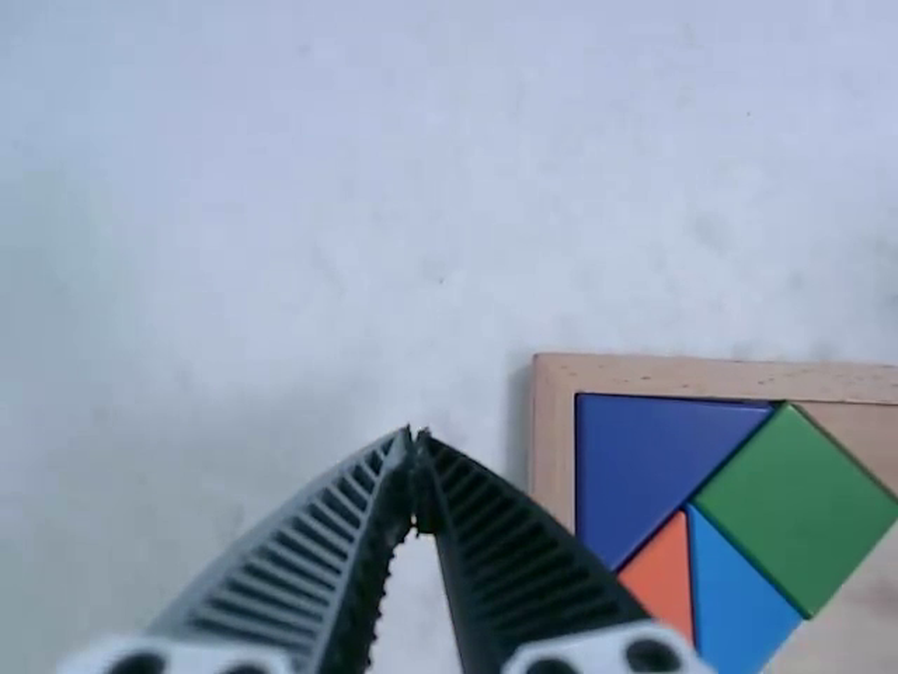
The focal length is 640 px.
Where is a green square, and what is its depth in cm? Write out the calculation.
Location: (793, 507)
Endpoints: (750, 559), (848, 457)
Apparent span = √((848 - 750)² + (559 - 457)²) = 141 px
True span ≈ 3.1 cm
Depth = focal length · true span / apparent span = 640 · 3.1 / 141 = 14.1 cm
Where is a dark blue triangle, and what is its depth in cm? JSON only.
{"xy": [639, 465], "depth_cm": 13.7}
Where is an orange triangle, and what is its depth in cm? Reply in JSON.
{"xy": [660, 576], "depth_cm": 13.1}
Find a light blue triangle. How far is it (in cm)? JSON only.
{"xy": [737, 597], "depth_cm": 12.9}
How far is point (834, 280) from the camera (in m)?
0.160
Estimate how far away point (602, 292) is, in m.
0.159
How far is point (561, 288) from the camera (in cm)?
15.9
